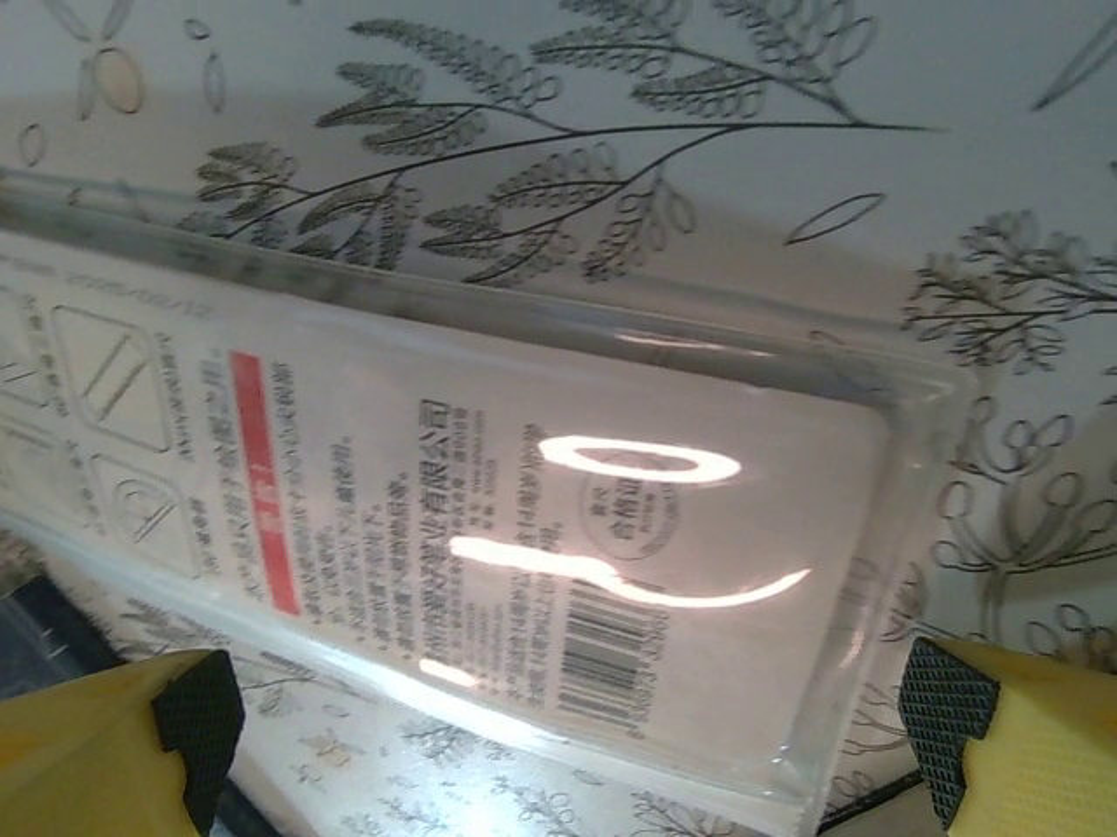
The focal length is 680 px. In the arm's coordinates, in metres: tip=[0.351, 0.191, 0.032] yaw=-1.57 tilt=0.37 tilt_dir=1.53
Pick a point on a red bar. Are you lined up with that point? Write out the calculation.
Red bar: at (246, 365)
Where the gripper would land: (600, 620)
Offset right in the picture ~ -0.059 m
Offset up in the picture ~ 0.034 m
Picture right, in the arm's axes = (cos(yaw), sin(yaw)) = (cos(-1.57), sin(-1.57)) = (0.001, -1.000)
Picture up, in the arm's axes = (-sin(yaw), cos(yaw)) = (1.000, 0.001)
Move = offset right * picture right + offset up * picture up = -0.059 * (0.001, -1.000) + 0.034 * (1.000, 0.001) = (0.034, 0.059) m
Goal = tip + move = (0.351, 0.191) + (0.034, 0.059) = (0.385, 0.250) m
Length of the move = sqrt(0.034**2 + 0.059**2) = 0.068 m
Lined up (within 0.02 m)? 0.068 >= 0.02, so no
